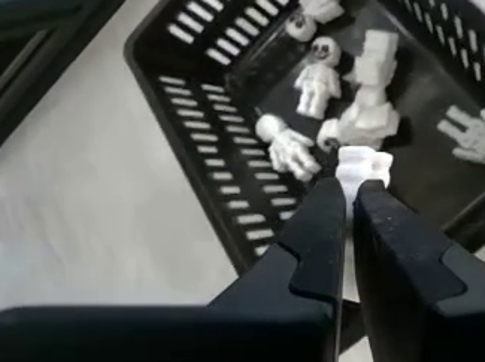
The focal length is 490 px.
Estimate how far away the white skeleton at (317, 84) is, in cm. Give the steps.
Real span ≈ 3.5 cm
Edges: (317, 39), (317, 118)
Span in pixels = 118 − 39 = 79 px
Depth = focal length × real span ÷ span in pixels = 490 × 3.5 ÷ 79 = 21.7 cm
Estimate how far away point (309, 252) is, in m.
0.07
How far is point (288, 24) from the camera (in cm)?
22.5
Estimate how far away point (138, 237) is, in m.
0.26
